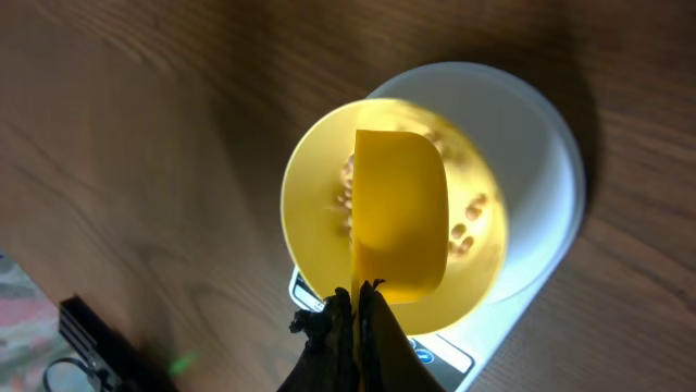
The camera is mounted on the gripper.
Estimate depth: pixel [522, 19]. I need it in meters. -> Around 0.200 meters.
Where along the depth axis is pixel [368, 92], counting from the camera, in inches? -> Around 9.9 inches.
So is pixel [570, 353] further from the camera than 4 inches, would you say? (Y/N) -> Y.
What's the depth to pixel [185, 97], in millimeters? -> Around 344 millimeters.
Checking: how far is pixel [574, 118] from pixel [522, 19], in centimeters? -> Around 6.4 centimeters.
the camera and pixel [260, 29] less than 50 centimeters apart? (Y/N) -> Y.
